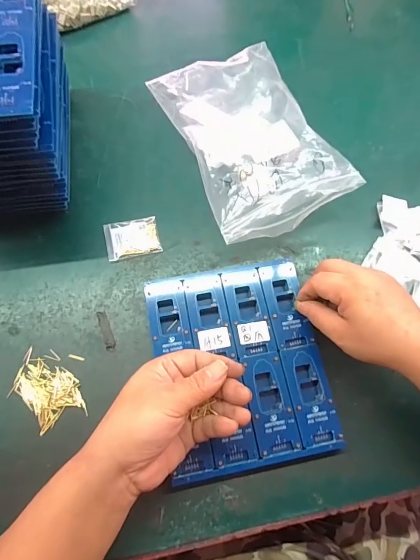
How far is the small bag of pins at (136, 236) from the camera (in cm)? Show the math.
Edges: (105, 244), (158, 233)
Real size ≈ 6.1 cm
Apparent size = √((158 − 105)² + (244 − 233)²) = 54 px
Focal length ≈ 360 px
Depth = focal length × real size / apparent size = 360 × 6.1 / 54 = 40.7 cm
